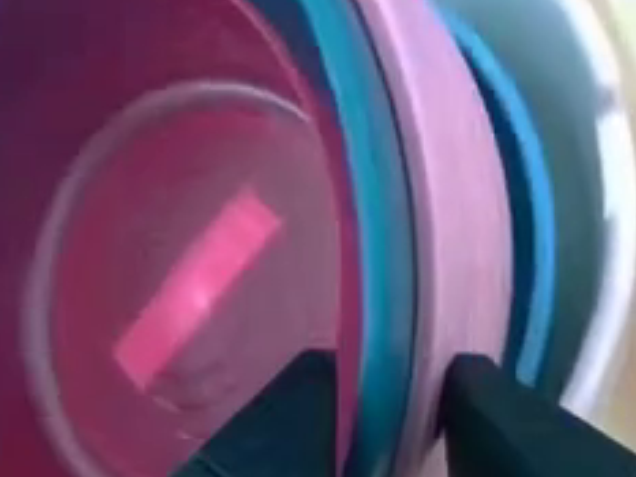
what is distance between the hot pink bowl @ 107,273 and the spot at pixel 580,74
Answer in mm. No need to be exact.
=> 106
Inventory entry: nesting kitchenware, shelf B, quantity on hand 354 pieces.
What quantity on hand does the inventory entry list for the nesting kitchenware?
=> The entry lists 354 pieces on hand.
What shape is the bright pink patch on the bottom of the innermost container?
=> It is a long, narrow rectangle.
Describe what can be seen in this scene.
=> Several round containers in pink, blue and pale colours are nested inside one another and seen from close up. Dark gripper fingers reach in from the bottom edge, around the rims. A light tan surface shows at the right edge.
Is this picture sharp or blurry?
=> The picture is blurry, with soft edges throughout.
Where along the depth axis is the hot pink bowl @ 107,273, counting from the camera, in mm? No need to be exact.
=> 193
Quick one: the spot at pixel 77,246 nearer the lens than the spot at pixel 356,74?
=> No.
